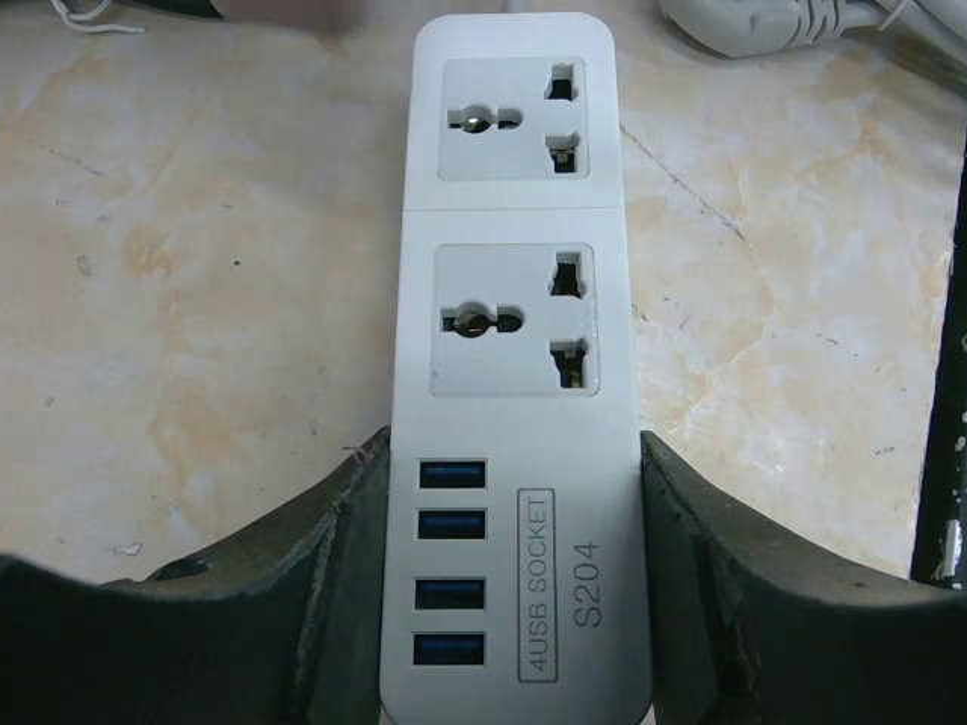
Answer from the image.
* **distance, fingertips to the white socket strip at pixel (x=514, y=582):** 38 mm
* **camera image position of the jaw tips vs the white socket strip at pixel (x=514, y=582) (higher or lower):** higher
